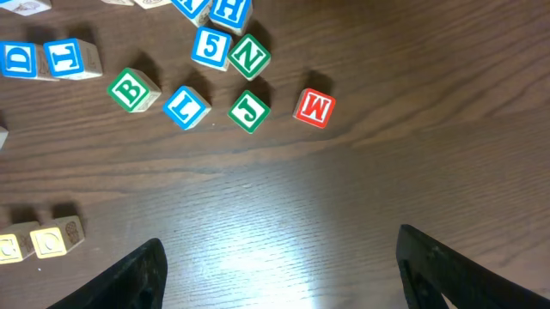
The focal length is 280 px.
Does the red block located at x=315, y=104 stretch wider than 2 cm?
yes

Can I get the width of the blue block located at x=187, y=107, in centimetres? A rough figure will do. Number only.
3

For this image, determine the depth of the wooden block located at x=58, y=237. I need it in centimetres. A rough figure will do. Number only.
28

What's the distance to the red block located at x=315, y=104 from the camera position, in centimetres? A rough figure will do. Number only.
26

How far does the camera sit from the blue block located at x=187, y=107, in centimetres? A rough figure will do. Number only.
26

